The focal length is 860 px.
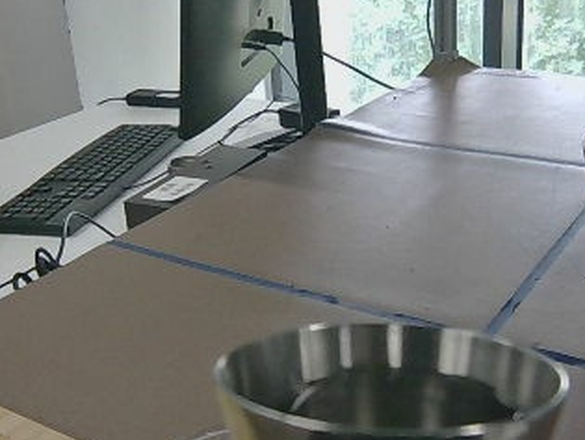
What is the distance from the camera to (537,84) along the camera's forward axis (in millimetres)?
1311

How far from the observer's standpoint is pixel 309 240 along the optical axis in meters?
0.839

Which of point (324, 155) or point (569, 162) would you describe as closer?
point (569, 162)

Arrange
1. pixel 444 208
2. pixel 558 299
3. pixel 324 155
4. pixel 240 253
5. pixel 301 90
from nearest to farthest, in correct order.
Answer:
pixel 558 299, pixel 240 253, pixel 444 208, pixel 324 155, pixel 301 90

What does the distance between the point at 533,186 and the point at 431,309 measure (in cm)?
29.8

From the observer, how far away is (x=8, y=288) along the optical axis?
0.999 m

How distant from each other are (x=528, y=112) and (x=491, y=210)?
1.181 ft

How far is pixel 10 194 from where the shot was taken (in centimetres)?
129.3

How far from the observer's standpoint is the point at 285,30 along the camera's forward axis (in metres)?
1.325

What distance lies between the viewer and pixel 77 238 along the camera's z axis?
43.64 inches

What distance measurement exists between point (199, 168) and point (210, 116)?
0.075 m

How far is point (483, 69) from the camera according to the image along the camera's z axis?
4.669 feet

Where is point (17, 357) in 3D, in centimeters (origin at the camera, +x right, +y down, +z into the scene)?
(-21.3, 10.7, 67.6)

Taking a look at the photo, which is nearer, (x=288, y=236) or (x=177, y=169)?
(x=288, y=236)

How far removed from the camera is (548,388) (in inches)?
8.77

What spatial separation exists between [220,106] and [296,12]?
0.183m

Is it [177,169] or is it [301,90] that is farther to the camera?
[301,90]

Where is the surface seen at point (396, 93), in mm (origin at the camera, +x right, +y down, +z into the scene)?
(160, -194, 1322)

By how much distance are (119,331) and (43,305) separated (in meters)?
0.094

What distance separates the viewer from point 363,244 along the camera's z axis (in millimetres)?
820

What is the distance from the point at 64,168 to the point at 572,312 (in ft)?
2.903

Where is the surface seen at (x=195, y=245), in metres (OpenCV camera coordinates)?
(-0.095, 0.025, 0.850)

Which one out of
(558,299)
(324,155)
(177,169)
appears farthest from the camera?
(177,169)
